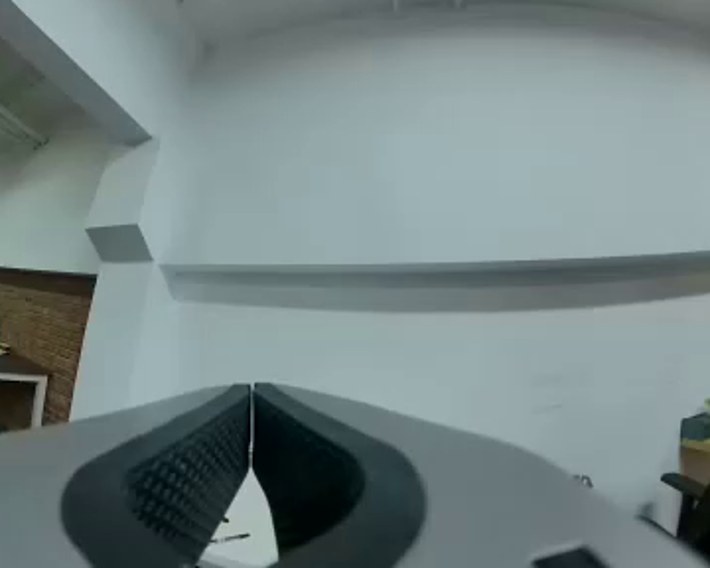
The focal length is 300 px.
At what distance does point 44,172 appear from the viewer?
1.550 metres

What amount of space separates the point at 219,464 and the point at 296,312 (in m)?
1.204

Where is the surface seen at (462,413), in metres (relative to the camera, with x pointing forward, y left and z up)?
(1.163, -0.422, -0.487)

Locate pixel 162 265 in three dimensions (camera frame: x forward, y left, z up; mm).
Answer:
(1211, 898, 66)

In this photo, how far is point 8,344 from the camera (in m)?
1.338

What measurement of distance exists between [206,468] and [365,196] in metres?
1.209

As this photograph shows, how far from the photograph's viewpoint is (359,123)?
1.303 metres

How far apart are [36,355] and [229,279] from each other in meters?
1.694

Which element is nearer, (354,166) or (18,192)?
(354,166)

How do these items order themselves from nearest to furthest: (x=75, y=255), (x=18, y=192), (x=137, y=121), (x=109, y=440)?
(x=109, y=440)
(x=137, y=121)
(x=75, y=255)
(x=18, y=192)

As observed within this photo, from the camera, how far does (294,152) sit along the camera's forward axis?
129.2 centimetres

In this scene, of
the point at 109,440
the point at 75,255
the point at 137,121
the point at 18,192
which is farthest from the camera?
the point at 18,192

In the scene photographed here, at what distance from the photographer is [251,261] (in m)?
1.179

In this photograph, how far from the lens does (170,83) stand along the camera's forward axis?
1.273 metres

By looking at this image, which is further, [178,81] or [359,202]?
[178,81]

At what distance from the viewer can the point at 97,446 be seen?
0.052 m

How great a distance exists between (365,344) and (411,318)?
0.671 ft

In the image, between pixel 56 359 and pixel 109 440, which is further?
pixel 56 359

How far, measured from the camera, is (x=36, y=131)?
164.5 cm

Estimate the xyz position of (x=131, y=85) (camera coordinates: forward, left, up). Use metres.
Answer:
(0.973, 1.047, 0.982)

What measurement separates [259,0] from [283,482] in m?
2.278

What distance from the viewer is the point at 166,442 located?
0.065 metres

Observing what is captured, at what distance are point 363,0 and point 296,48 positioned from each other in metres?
0.557
